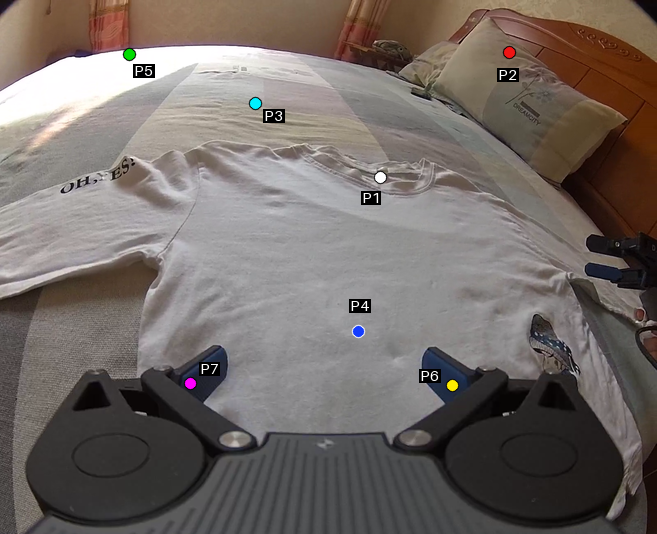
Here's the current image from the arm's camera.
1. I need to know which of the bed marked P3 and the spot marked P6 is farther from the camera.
The bed marked P3.
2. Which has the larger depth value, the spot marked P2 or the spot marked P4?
The spot marked P2.
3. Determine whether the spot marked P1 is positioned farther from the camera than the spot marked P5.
No.
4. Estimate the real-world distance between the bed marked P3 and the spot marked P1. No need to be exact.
Roughly 10 in.
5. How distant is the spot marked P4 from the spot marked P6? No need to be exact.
Roughly 4 in.
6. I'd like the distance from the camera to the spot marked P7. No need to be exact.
Roughly 4 in.
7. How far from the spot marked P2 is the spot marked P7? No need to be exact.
Roughly 46 in.
